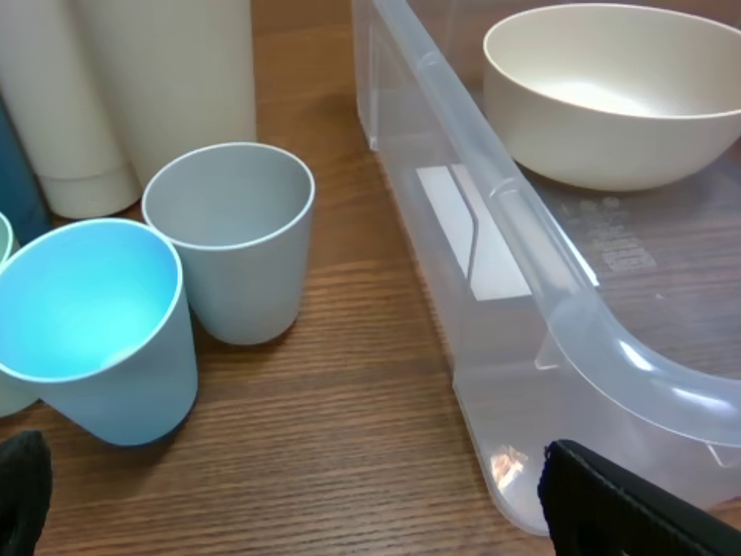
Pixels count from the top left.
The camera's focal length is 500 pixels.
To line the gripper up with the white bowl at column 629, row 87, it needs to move 24.4 cm right.
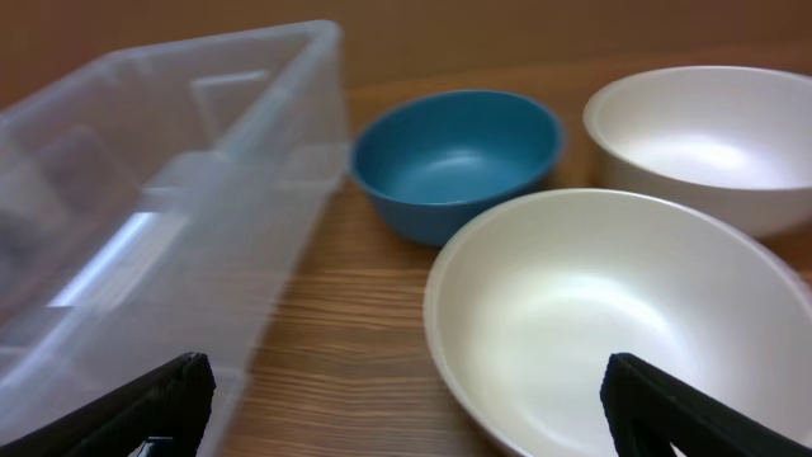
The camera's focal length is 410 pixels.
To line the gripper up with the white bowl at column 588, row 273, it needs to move 12.0 cm right.
